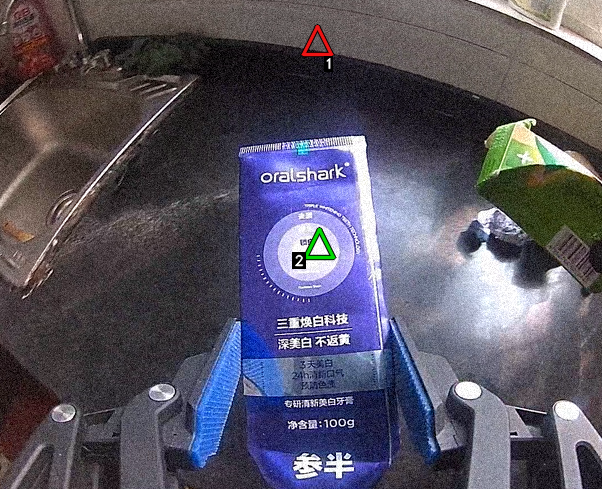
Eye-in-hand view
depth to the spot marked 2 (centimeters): 12.1
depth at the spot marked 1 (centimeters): 44.4
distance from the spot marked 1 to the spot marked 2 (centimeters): 44.1
